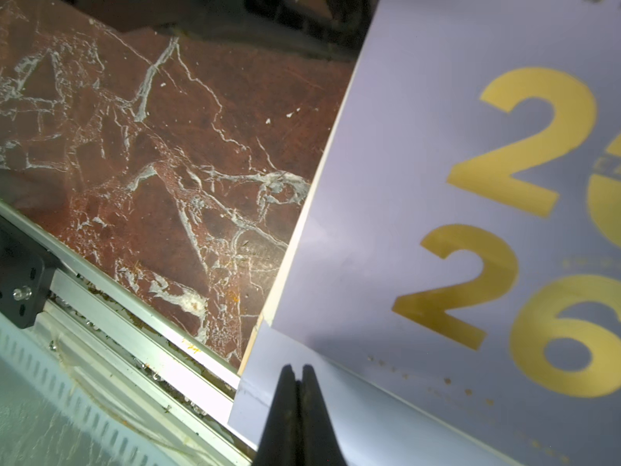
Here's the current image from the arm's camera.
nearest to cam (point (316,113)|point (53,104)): point (316,113)
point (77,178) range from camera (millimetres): 214
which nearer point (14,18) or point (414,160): point (414,160)
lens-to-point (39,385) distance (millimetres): 230
